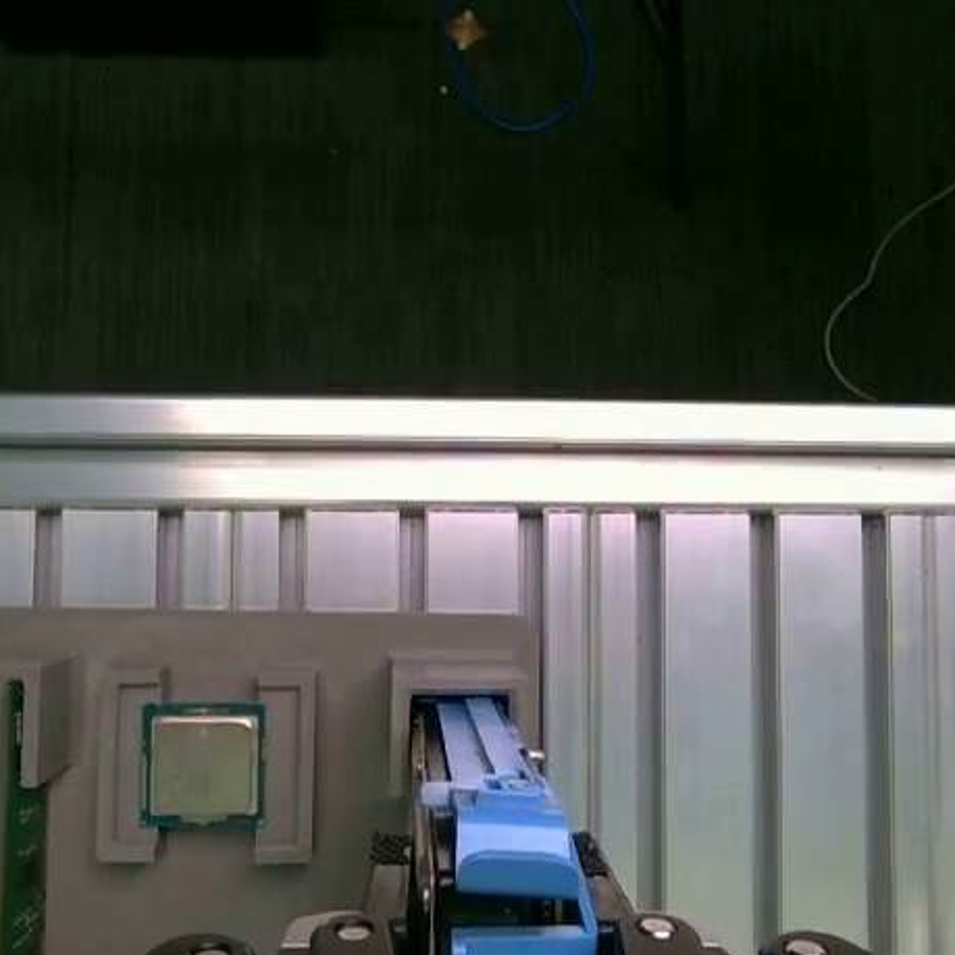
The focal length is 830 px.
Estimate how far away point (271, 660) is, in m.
0.260
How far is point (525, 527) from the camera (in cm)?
28.0
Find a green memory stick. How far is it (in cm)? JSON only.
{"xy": [21, 876], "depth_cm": 24.0}
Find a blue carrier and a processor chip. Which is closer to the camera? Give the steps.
Blue carrier: pixel (498, 843), depth ≈ 11.9 cm
Processor chip: pixel (207, 764), depth ≈ 24.7 cm
Depths: 11.9 < 24.7
Closer: blue carrier
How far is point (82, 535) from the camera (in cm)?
26.8
